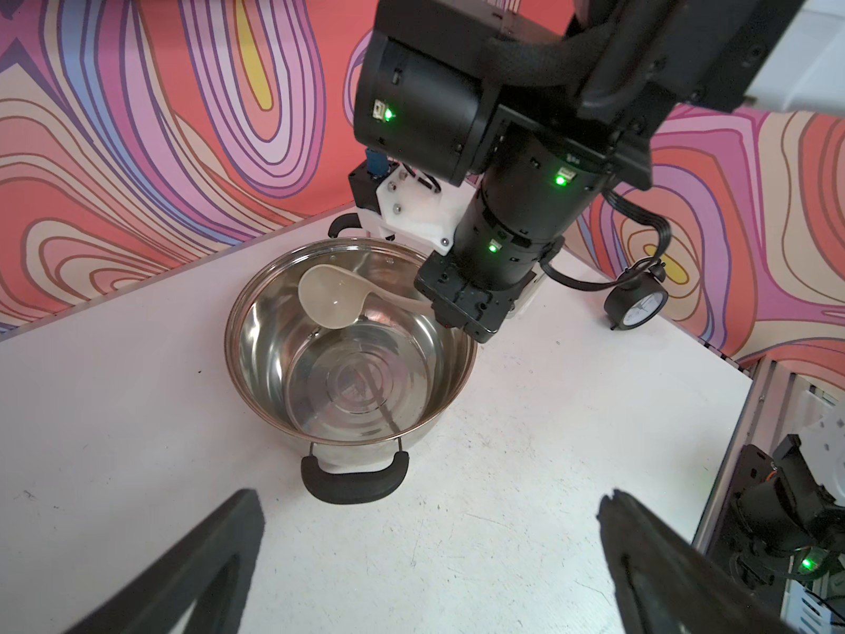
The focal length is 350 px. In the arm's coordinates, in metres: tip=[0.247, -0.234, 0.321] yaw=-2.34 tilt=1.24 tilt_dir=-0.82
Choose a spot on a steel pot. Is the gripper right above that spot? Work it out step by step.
Steel pot: pixel (354, 388)
Spot straight below the gripper: (383, 625)
Offset right in the picture ~ -0.058 m
Offset up in the picture ~ 0.219 m
Picture right, in the arm's axes = (cos(yaw), sin(yaw)) = (cos(-2.34), sin(-2.34)) = (-0.696, -0.718)
Picture up, in the arm's axes = (-sin(yaw), cos(yaw)) = (0.718, -0.696)
Move = offset right * picture right + offset up * picture up = -0.058 * (-0.696, -0.718) + 0.219 * (0.718, -0.696) = (0.198, -0.111) m
New position = tip + move = (0.247, -0.234) + (0.198, -0.111) = (0.445, -0.345) m
Distance to move = sqrt(0.198**2 + (-0.111)**2) = 0.227 m
Lined up (within 0.02 m)? 0.227 >= 0.02, so no
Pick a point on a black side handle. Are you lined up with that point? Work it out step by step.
Black side handle: pixel (362, 487)
Spot straight below the gripper: (383, 625)
Offset right in the picture ~ -0.027 m
Offset up in the picture ~ 0.068 m
Picture right, in the arm's axes = (cos(yaw), sin(yaw)) = (cos(-2.34), sin(-2.34)) = (-0.696, -0.718)
Picture up, in the arm's axes = (-sin(yaw), cos(yaw)) = (0.718, -0.696)
Move = offset right * picture right + offset up * picture up = -0.027 * (-0.696, -0.718) + 0.068 * (0.718, -0.696) = (0.068, -0.028) m
New position = tip + move = (0.247, -0.234) + (0.068, -0.028) = (0.315, -0.262) m
Distance to move = sqrt(0.068**2 + (-0.028)**2) = 0.074 m
Lined up (within 0.02 m)? 0.074 >= 0.02, so no
